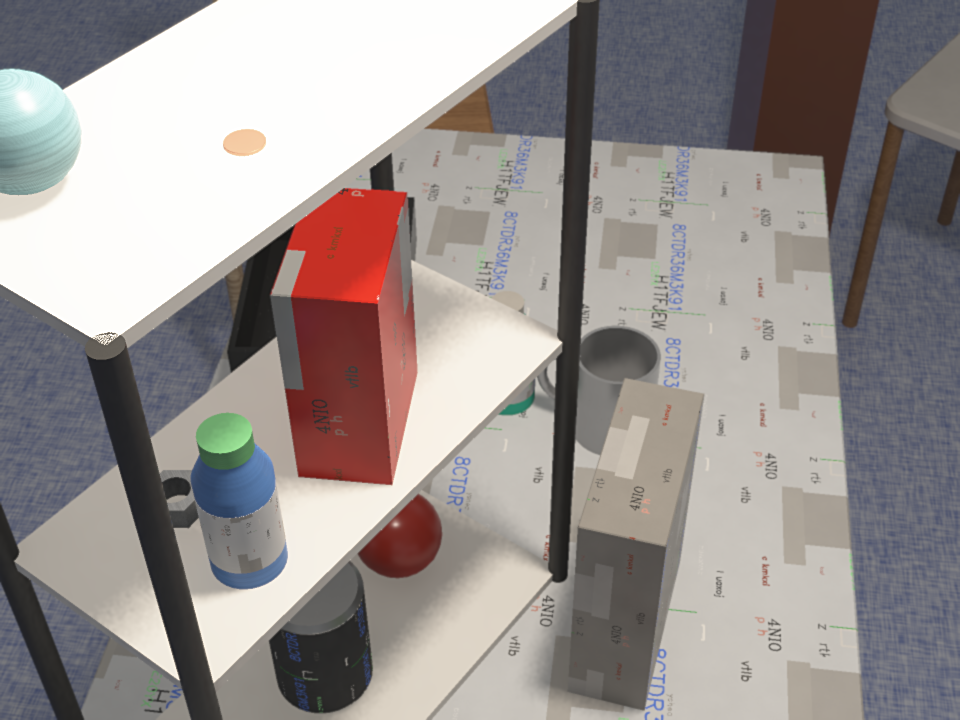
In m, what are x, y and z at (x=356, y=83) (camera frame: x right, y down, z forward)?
(-0.064, -0.142, 0.706)

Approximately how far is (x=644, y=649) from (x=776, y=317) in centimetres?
48.4

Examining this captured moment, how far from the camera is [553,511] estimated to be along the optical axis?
42.13 inches

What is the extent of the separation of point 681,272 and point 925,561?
35.67 inches

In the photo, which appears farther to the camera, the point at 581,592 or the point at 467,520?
the point at 467,520

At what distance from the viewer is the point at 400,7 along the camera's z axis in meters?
0.762

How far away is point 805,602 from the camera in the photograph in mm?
1112

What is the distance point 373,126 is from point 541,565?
1.789 ft

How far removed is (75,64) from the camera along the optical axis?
123.30 inches

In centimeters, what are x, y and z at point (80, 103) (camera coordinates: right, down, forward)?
(-20.3, -13.0, 69.5)

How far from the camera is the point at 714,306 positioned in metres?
1.375

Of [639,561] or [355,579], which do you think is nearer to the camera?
[639,561]

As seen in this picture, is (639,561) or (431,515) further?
(431,515)

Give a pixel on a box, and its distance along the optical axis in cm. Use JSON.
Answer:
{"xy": [348, 335], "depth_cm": 76.6}

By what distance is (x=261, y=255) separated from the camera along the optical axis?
4.566 ft

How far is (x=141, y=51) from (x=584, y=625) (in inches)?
20.02

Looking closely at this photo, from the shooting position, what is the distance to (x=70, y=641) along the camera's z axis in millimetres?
1991

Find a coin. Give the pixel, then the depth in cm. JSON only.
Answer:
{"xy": [244, 142], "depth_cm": 66.5}

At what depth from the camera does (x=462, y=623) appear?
1090mm
